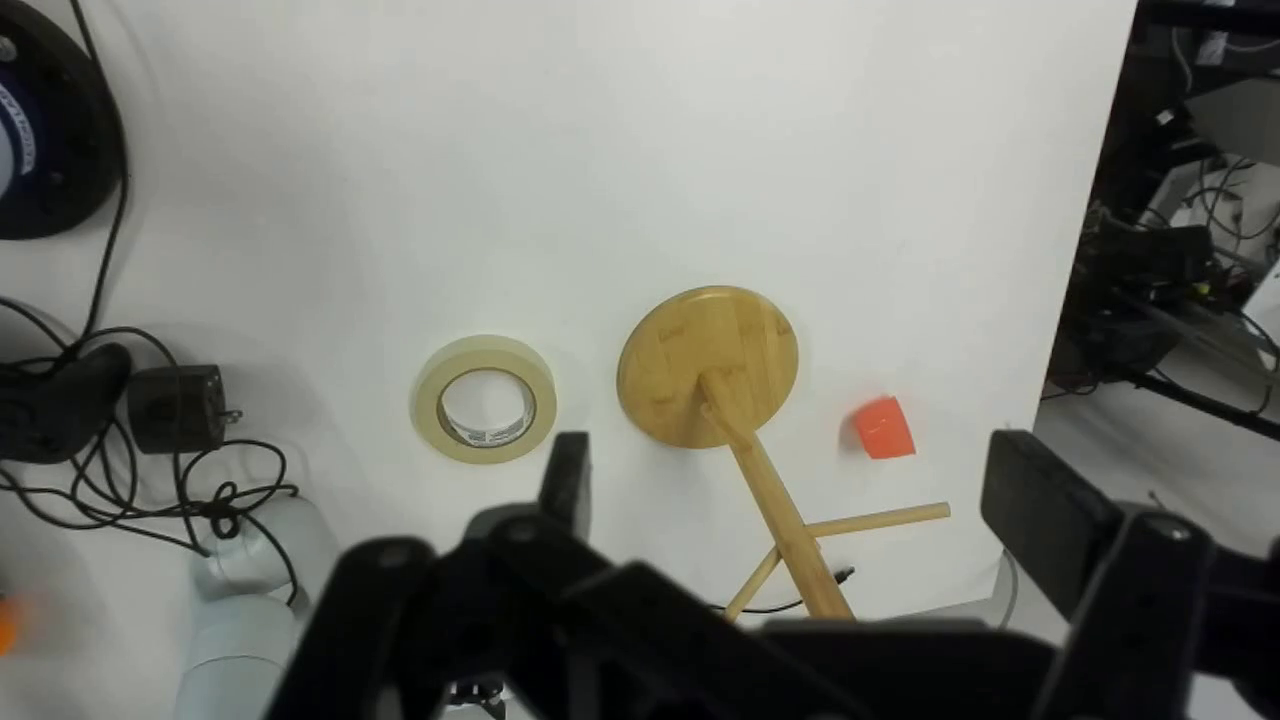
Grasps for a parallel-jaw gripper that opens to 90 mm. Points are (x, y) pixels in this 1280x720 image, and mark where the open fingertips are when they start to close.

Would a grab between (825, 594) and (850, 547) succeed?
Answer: Yes

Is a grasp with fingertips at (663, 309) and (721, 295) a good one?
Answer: No

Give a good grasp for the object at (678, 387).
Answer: [[734, 608], [865, 569]]

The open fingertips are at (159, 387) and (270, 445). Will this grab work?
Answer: No

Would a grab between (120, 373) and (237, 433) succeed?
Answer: Yes

